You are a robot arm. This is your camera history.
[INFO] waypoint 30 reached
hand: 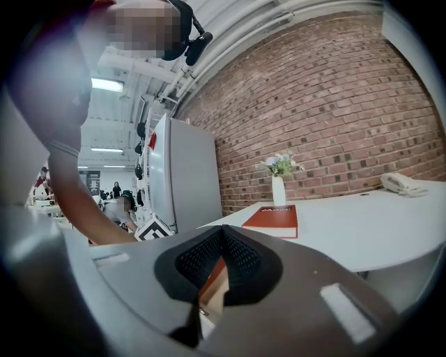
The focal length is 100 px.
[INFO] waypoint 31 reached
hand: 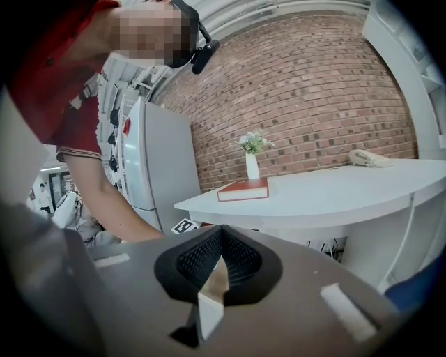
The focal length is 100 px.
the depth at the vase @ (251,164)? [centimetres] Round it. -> 65 centimeters
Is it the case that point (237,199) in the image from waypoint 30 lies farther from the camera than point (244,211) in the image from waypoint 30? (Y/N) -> Y
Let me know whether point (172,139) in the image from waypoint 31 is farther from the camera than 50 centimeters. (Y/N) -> Y
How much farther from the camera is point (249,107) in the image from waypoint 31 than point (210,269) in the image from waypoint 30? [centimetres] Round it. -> 70 centimeters
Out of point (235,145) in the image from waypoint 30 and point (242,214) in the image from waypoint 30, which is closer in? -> point (242,214) in the image from waypoint 30
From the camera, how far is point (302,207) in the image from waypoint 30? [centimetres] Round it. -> 48 centimeters
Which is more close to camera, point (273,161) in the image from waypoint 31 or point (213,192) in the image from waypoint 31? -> point (213,192) in the image from waypoint 31
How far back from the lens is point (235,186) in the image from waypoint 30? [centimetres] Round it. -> 101 centimeters
